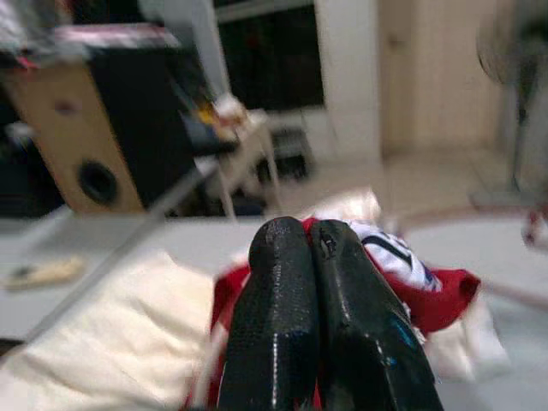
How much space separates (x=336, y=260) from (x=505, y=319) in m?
0.413

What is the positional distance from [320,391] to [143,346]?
0.417 meters

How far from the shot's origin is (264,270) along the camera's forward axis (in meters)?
0.071

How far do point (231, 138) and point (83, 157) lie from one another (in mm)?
489

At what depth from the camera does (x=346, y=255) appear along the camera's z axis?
73mm

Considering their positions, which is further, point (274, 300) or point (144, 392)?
point (144, 392)

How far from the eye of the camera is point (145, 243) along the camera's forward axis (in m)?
0.679

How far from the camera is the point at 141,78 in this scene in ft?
2.610

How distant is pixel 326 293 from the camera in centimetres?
6.6

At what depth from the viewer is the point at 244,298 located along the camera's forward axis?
0.067 metres

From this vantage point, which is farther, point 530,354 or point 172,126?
point 172,126

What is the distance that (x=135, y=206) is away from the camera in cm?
78.7

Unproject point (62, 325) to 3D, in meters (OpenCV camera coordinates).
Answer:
(-0.300, 0.165, 0.488)

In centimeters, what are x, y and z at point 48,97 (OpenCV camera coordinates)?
(-48.1, -23.5, 72.8)

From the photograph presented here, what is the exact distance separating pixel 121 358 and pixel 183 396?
0.096 m

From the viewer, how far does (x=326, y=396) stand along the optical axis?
0.207 feet

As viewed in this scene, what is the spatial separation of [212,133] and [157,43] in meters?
0.338

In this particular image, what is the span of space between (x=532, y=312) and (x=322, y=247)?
42.8 cm

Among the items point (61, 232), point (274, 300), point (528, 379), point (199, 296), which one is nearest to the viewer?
point (274, 300)

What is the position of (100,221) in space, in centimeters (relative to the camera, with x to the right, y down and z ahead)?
(-40.4, 3.0, 79.8)

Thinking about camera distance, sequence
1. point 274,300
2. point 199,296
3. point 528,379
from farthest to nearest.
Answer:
1. point 199,296
2. point 528,379
3. point 274,300

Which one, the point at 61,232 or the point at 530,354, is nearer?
the point at 530,354

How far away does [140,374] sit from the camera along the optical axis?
38.9 centimetres
